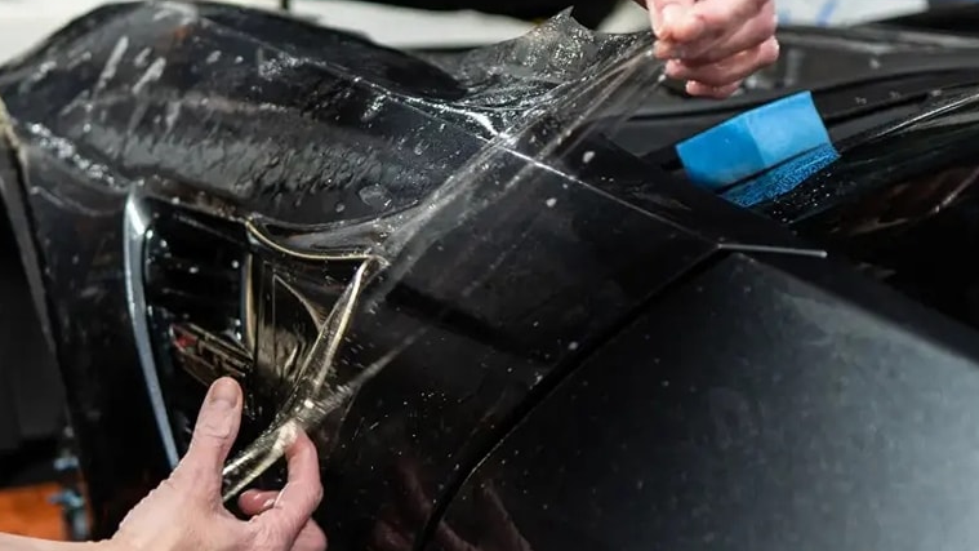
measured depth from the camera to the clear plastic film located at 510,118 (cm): 120
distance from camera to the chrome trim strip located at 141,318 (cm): 133
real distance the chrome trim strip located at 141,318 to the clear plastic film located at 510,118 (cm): 32
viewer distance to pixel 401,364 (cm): 111
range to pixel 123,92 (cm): 148
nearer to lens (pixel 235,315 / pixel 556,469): pixel 556,469
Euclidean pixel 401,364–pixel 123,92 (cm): 49
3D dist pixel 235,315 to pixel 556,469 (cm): 33
